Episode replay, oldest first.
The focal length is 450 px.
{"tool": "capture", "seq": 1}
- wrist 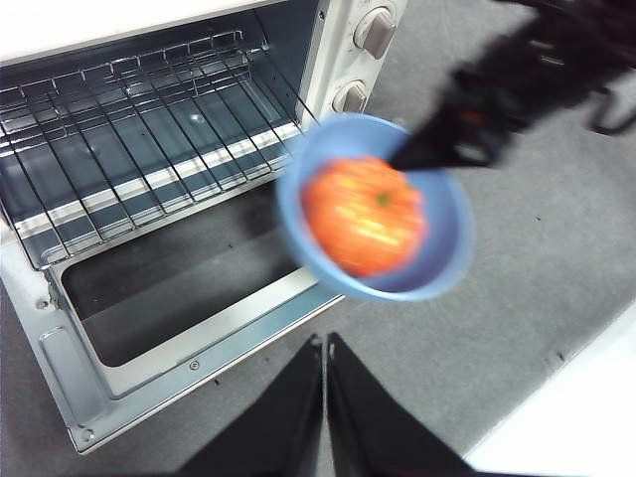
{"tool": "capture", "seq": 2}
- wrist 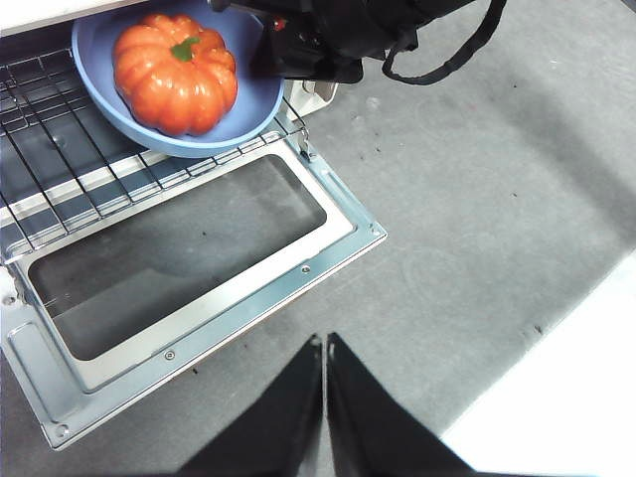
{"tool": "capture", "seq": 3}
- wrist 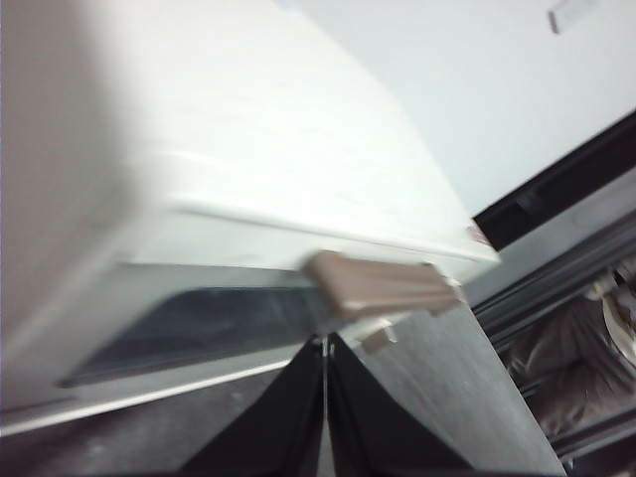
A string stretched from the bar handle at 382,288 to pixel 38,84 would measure 139 mm.
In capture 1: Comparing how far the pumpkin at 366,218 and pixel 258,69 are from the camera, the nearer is the pumpkin at 366,218.
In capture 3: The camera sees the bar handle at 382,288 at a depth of 190 mm.
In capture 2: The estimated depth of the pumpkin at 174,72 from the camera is 303 mm.
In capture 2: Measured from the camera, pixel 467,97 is 585 mm away.
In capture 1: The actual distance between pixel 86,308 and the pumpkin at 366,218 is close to 238 mm.
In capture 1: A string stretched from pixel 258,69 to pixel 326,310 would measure 263 mm.
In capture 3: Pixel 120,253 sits 115 mm from the camera.
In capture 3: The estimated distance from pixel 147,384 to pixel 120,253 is 141 mm.
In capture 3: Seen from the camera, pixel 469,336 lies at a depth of 914 mm.
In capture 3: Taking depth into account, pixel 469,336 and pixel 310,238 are 836 mm apart.
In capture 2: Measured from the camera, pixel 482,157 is 540 mm away.
